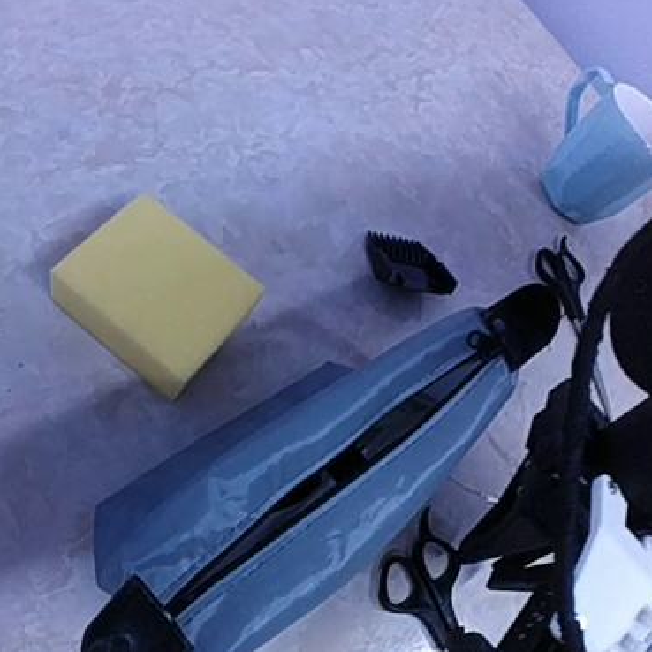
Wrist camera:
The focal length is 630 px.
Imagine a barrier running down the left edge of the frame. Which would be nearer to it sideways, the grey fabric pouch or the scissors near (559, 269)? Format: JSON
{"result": "the grey fabric pouch"}
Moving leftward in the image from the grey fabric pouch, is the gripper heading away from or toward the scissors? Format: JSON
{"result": "away from"}
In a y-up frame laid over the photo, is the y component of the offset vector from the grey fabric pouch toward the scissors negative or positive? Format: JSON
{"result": "positive"}
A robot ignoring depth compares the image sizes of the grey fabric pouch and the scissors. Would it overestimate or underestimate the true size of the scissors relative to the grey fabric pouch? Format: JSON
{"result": "underestimate"}
